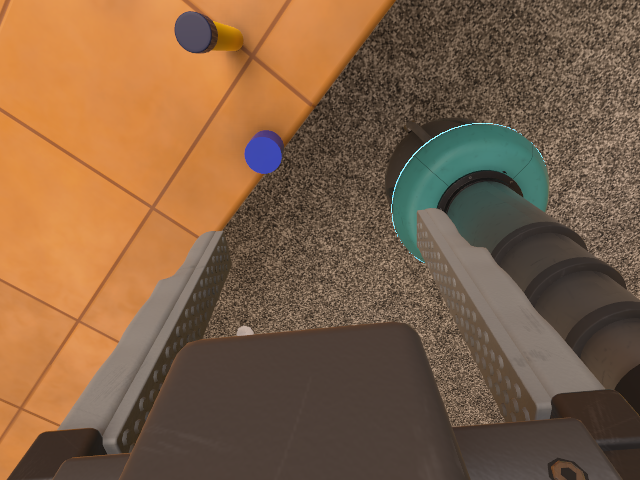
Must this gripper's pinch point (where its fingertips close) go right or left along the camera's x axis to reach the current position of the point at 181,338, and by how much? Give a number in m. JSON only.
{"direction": "left", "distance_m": 0.040}

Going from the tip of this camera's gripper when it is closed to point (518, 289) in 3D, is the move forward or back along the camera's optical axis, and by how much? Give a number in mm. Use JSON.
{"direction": "back", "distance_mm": 63}

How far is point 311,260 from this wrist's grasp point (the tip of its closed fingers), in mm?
1210

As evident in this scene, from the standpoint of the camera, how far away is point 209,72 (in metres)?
0.423

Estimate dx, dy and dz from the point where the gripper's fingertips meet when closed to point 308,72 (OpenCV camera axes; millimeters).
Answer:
(-13, -180, 256)

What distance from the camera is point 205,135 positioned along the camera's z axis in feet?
1.482

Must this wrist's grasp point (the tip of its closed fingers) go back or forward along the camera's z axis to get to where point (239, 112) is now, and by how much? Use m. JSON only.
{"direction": "forward", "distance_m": 0.273}

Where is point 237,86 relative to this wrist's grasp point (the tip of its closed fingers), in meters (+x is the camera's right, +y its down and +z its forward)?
(-0.091, -0.167, 0.261)

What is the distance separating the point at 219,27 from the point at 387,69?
90.3 centimetres

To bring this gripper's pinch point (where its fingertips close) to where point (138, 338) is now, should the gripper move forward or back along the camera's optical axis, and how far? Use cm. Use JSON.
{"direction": "back", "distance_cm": 6.4}

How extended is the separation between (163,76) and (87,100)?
3.59 inches

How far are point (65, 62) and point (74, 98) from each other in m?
0.036

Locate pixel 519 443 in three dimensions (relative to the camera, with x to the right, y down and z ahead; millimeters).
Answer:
(29, 29, 56)

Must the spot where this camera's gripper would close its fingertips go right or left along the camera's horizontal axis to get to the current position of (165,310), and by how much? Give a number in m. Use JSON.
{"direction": "left", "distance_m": 0.046}

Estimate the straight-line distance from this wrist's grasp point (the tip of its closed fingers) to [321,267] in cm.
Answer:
122.4

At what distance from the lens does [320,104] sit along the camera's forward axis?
1152 millimetres

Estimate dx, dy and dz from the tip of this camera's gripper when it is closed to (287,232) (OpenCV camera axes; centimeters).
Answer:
(-11.1, -2.4, 115.9)

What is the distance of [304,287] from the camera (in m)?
1.423

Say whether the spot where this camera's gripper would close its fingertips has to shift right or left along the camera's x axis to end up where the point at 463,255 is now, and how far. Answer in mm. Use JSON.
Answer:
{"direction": "right", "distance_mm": 45}

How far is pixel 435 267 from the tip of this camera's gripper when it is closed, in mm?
51
